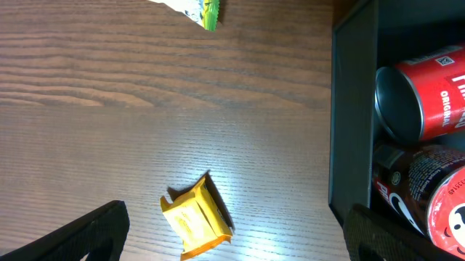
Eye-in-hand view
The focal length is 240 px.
<question>How far do the arm's fingertips sit from the yellow packet at [192, 214]?
1. 114 mm
2. 161 mm
3. 81 mm</question>
<answer>2. 161 mm</answer>
<question>Is the can at [420, 85] on the gripper's right or left side?
1. left
2. right</question>
<answer>2. right</answer>
<question>in gripper frame, up/down to the can at [420, 85]?
1. up 28 mm
2. down 28 mm</question>
<answer>1. up 28 mm</answer>
<question>What is the forward (approach-axis) distance from the jaw tips to the can at [420, 85]?
1. 44 mm
2. 91 mm</question>
<answer>2. 91 mm</answer>
